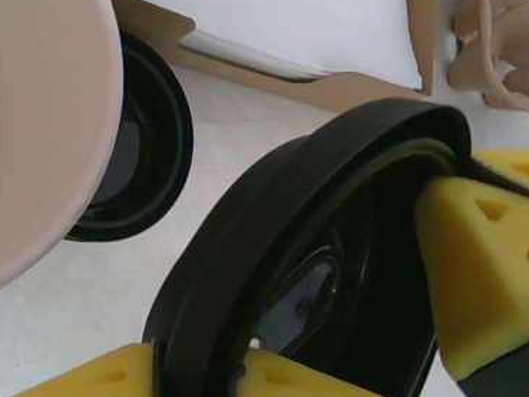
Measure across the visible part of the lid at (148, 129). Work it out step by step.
Real size ≈ 8.0 cm
Edges: (118, 240), (166, 64)
Apparent size = √((166 − 118)² + (240 − 64)²) = 182 px
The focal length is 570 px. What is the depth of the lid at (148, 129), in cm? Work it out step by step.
Distance from the camera = focal length × real size / apparent size = 570 × 8.0 / 182 = 25.1 cm
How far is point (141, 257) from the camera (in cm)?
27.1
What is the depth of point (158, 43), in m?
0.258
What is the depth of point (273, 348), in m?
0.126
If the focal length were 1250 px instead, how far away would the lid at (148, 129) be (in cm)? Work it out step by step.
Distance from the camera = focal length × real size / apparent size = 1250 × 8.0 / 182 = 54.9 cm
